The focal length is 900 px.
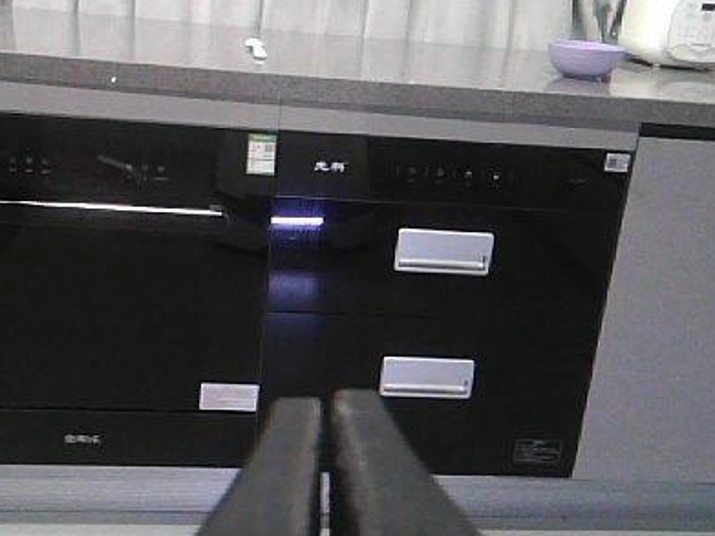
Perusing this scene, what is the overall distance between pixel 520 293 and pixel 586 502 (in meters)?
0.483

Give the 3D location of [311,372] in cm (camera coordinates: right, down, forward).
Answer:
(-7.9, 18.0, 157.0)

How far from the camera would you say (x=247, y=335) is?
1534mm

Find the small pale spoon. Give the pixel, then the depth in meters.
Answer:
(253,48), 1.550 meters

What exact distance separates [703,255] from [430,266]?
468 millimetres

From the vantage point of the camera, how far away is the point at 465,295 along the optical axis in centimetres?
156.2

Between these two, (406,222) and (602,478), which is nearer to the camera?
(406,222)

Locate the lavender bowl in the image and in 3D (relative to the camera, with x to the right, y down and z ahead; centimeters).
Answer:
[586, 55], at (39.1, -36.5, 156.1)

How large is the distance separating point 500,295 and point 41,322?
2.512 feet

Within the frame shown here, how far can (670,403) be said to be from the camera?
1703mm

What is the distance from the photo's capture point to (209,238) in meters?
1.445

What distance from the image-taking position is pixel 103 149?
1.375 meters

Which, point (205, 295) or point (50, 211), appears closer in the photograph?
point (50, 211)

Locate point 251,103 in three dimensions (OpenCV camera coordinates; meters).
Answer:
(-0.163, -0.254, 1.379)

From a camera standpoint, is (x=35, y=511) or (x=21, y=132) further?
(x=35, y=511)

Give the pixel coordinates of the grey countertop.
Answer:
(30, 33)

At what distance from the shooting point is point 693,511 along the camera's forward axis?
71.92 inches

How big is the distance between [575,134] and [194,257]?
0.645 m

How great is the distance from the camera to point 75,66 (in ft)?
4.324

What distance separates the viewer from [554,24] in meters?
2.023
